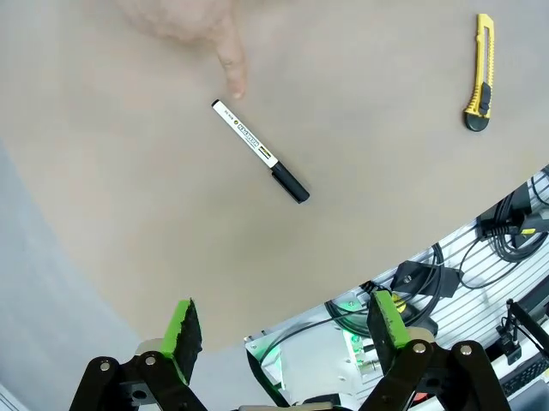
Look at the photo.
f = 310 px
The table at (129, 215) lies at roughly 34 centimetres from the camera.
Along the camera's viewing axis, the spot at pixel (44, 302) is 150 centimetres out.
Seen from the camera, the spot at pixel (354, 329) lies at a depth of 54 centimetres.
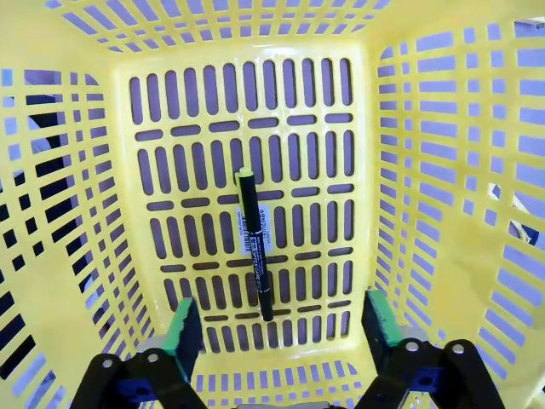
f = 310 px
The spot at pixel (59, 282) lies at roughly 13 centimetres from the camera.
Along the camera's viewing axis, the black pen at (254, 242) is 23 centimetres out.
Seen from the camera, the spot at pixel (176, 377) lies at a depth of 8 centimetres.
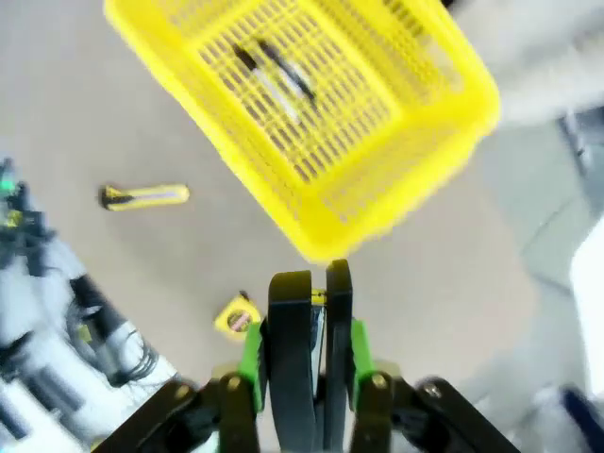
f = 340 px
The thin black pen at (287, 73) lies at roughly 44 centimetres from the camera.
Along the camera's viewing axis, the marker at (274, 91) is 45 centimetres out.
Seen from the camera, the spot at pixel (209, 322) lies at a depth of 52 centimetres.
